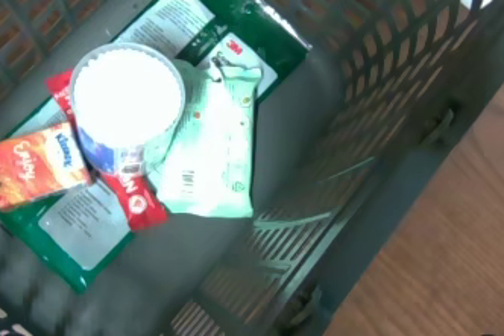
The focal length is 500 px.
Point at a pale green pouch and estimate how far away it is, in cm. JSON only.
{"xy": [202, 177], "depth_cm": 42.2}
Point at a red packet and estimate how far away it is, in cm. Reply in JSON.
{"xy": [144, 210], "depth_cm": 41.2}
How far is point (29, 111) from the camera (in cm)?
42.8
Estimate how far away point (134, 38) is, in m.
0.45
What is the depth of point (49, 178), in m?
0.39
